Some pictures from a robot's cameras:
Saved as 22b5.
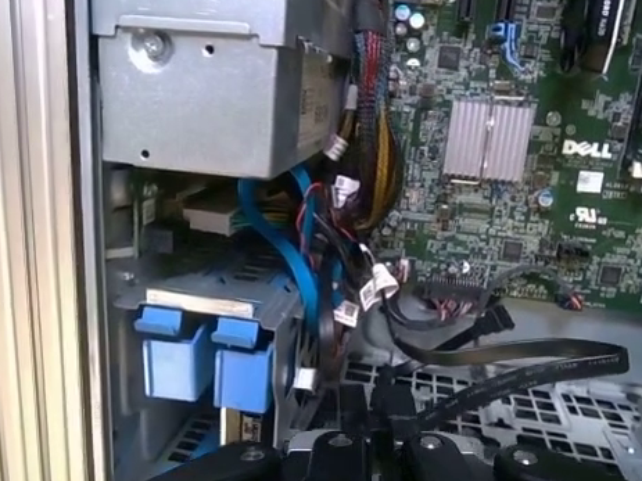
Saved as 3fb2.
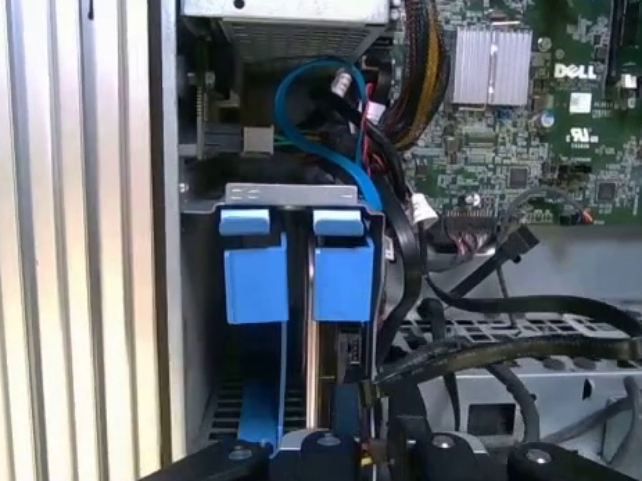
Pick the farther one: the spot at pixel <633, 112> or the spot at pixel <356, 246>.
The spot at pixel <633, 112>
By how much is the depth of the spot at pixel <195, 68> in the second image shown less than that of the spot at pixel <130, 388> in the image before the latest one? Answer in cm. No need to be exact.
6cm
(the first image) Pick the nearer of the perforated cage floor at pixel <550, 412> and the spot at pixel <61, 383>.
The perforated cage floor at pixel <550, 412>
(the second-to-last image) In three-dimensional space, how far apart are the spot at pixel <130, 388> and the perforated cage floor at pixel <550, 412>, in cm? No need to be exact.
About 24cm
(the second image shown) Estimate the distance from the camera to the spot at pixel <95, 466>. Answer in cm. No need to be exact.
About 36cm
